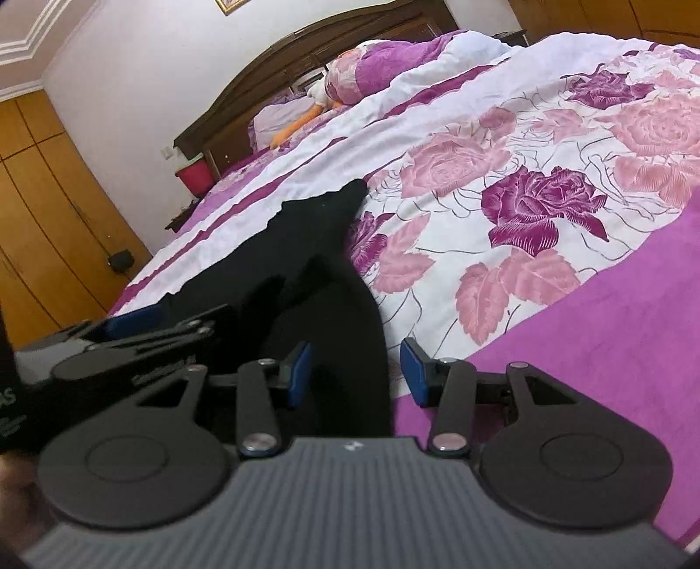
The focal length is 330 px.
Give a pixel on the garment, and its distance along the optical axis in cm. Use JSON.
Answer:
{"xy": [306, 245], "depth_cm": 29.0}

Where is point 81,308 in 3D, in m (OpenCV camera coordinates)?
(-1.926, 0.265, 1.685)

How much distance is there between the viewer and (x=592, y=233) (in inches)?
5.42

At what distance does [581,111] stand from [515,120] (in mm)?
76

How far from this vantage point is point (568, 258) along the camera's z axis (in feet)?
0.441

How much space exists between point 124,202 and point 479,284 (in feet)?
10.026

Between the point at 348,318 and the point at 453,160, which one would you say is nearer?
the point at 348,318

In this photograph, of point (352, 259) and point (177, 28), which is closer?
point (352, 259)

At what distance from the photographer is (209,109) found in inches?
75.33

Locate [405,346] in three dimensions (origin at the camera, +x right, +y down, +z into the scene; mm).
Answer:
(20, 29, 123)

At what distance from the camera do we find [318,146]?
0.728 meters

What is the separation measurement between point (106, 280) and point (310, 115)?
6.447 feet

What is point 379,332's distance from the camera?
152 mm

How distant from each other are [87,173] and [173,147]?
96.6 cm

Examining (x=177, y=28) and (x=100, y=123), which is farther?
(x=100, y=123)

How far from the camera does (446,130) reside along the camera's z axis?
0.321 m

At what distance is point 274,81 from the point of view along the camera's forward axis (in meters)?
1.847

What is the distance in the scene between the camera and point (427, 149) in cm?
30.8
